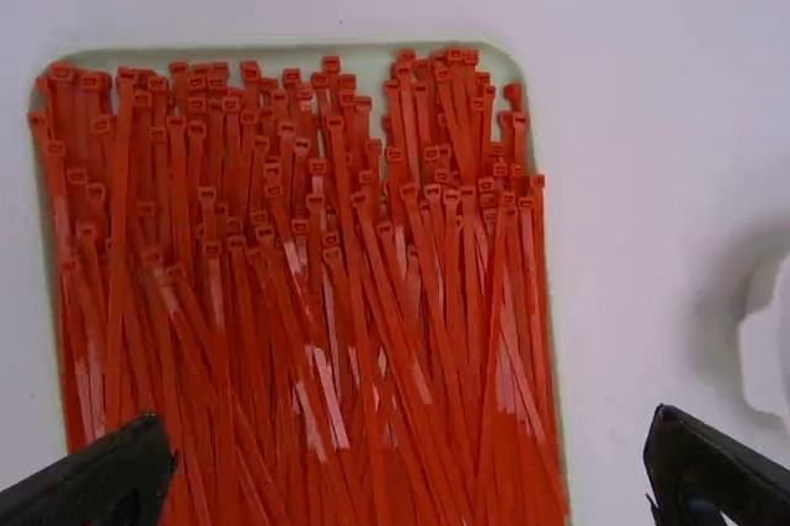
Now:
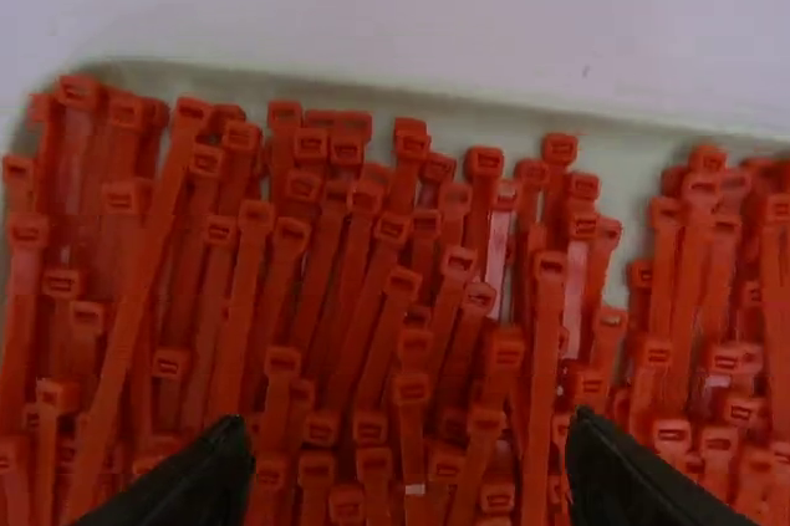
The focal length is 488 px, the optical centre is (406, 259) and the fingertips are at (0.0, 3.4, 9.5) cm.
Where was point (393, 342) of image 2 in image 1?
[262, 173]
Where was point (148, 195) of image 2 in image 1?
[114, 122]
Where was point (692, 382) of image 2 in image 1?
[414, 165]
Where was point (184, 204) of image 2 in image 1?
[135, 124]
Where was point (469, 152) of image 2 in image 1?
[283, 73]
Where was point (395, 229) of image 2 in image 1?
[250, 117]
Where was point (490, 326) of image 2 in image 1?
[310, 157]
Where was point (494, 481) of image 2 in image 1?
[328, 231]
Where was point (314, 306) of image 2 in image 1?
[218, 162]
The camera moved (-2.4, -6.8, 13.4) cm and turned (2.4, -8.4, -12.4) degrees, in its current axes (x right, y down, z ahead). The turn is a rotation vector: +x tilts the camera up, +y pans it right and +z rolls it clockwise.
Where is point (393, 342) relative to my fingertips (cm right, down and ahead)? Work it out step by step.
In image 1: (262, 173)
Lens distortion: small
With the camera's turn undone = (262, 173) rotated by (-2.4, 8.4, 12.4) degrees = (356, 176)
Shift in y = 176 - 342 = -166 px
Pixels from centre = 176 - 259 = -83 px
Depth = (focal length × move down - pixels from centre × move ahead) / shift = (488 × (-6.8) - (-83) × 13.4) / (-166) = (-3318.4 - (-1112.2)) / (-166) = -2206.2 / (-166) = 13.3 cm
Right of the camera = (x - centre x) × depth / focal length = (393 - 406) × 13.3 / 488 = -0.4 cm
Down from the camera = (y - centre y) × depth / focal length = (342 - 259) × 13.3 / 488 = 2.3 cm
From the fingertips = (right, down, depth) - fingertips = (-0.4, 2.3, 13.3) - (0.0, 3.4, 9.5) = (-0.4, -1.1, 3.8) cm
Between the fingers? no
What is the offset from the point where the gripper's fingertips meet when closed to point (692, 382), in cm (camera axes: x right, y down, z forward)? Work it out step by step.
In image 1: (414, 165)
Lens distortion: small
With the camera's turn undone = (414, 165) rotated by (-2.4, 8.4, 12.4) degrees = (504, 196)
Shift in x = 504 - 692 = -188 px
Pixels from centre = 504 - 406 = 98 px
Depth = (focal length × move right - pixels from centre × move ahead) / shift = (488 × (-2.4) - 98 × 13.4) / (-188) = (-1171.2 - 1313.2) / (-188) = -2484.4 / (-188) = 13.2 cm
Right of the camera = (x - centre x) × depth / focal length = (692 - 406) × 13.2 / 488 = 7.7 cm
Down from the camera = (y - centre y) × depth / focal length = (382 - 259) × 13.2 / 488 = 3.3 cm
From the fingertips = (right, down, depth) - fingertips = (7.7, 3.3, 13.2) - (0.0, 3.4, 9.5) = (7.7, -0.1, 3.7) cm
Between the fingers? no
